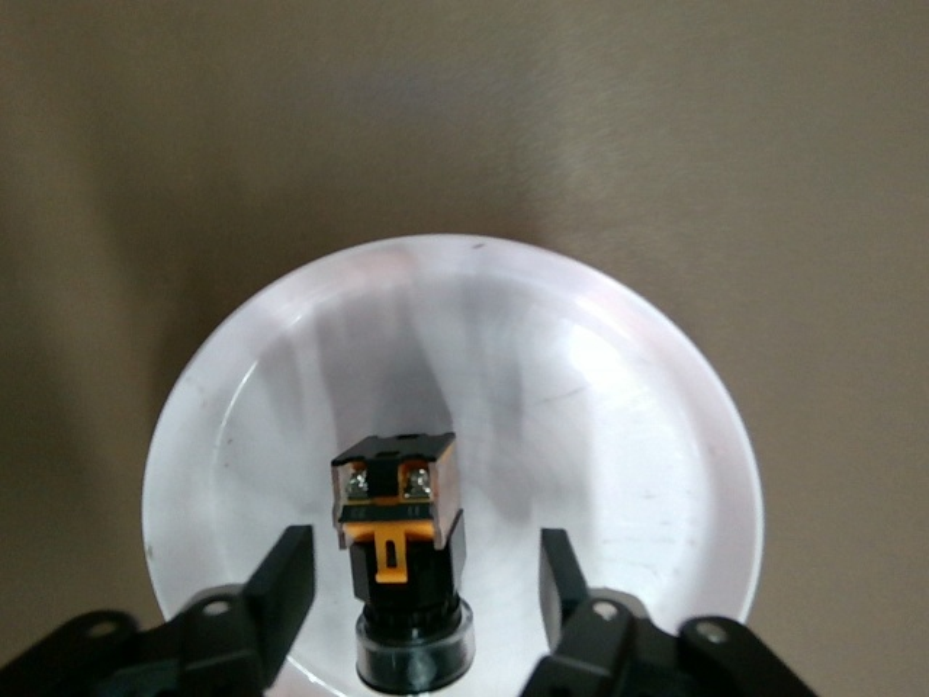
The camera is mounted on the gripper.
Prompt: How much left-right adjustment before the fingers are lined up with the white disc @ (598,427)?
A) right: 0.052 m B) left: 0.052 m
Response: A)

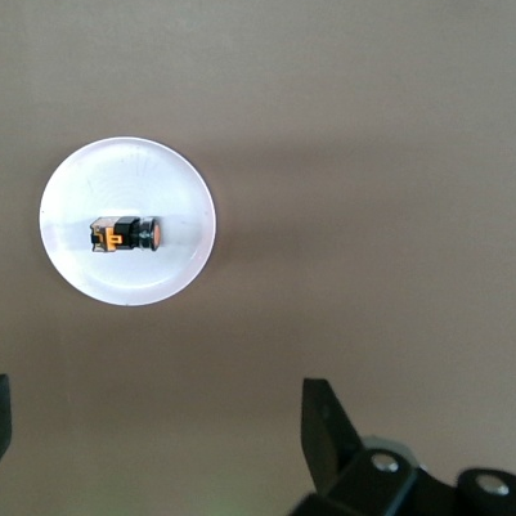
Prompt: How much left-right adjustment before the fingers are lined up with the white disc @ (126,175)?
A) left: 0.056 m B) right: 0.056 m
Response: A)

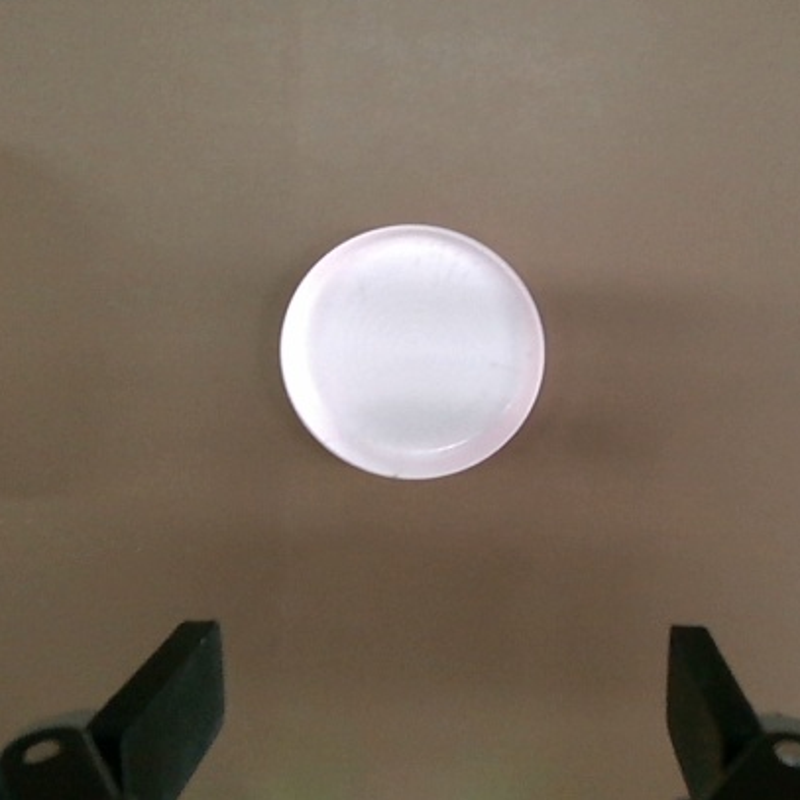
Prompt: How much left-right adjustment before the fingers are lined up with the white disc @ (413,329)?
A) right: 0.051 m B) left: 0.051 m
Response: B)

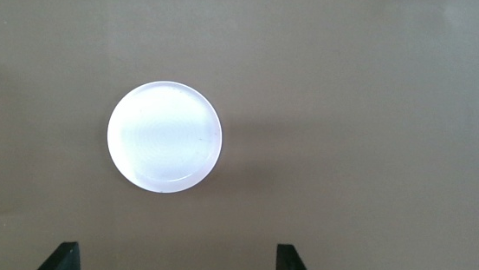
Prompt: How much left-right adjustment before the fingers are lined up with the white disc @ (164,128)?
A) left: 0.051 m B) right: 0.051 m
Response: A)

